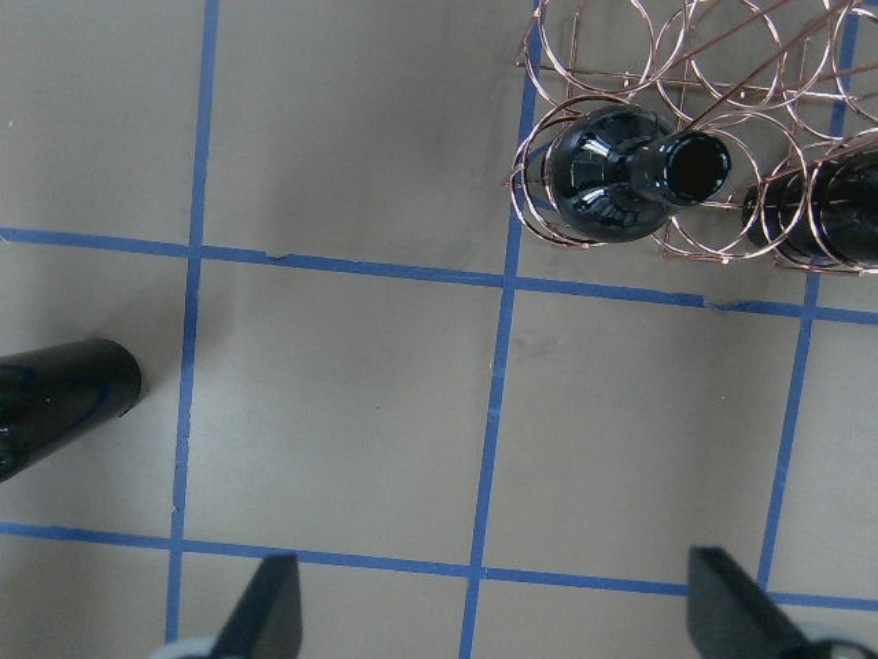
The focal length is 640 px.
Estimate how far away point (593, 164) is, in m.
0.31
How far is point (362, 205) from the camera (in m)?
0.49
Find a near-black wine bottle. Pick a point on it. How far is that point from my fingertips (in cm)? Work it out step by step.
Where the fingertips would meet: at (488, 559), depth ≈ 16.0 cm
Near-black wine bottle: at (620, 168), depth ≈ 28.9 cm
Forward = object depth − fingertip depth = 28.9 − 16.0 = 12.9 cm
Right of the fingertips ≈ 6.9 cm
Down from the fingertips ≈ -13.1 cm
Distance = √(forward² + right² + down²) = √(12.9² + 6.9² + (-13.1)²) = 19.6 cm
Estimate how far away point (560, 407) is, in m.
0.51
